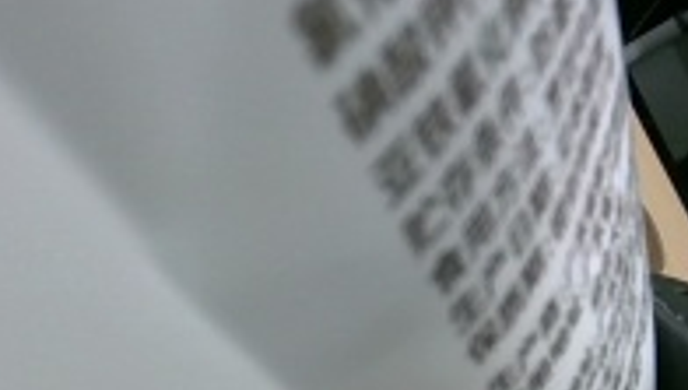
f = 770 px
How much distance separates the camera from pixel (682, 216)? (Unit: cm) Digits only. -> 47.8
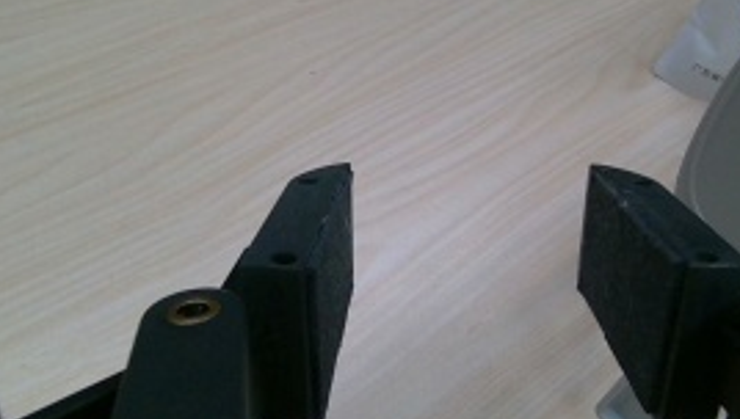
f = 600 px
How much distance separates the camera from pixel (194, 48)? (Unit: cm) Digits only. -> 37.3
